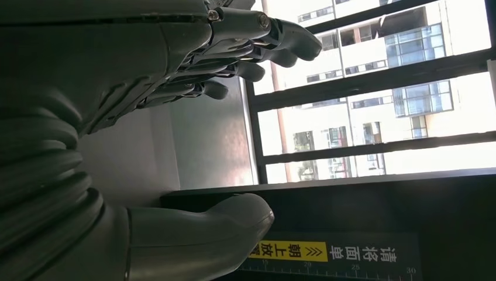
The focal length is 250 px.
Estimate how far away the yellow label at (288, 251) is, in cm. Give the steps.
True size ~ 2.0 cm
Opposite edges: (288, 241), (288, 260)
Size in pixels = 260 - 241 = 19 px
Distance from the camera = focal length * true size / size in pixels = 250 * 2.0 / 19 = 26.3 cm
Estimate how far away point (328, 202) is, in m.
0.242
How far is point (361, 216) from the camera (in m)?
0.231
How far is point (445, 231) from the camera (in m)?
0.207
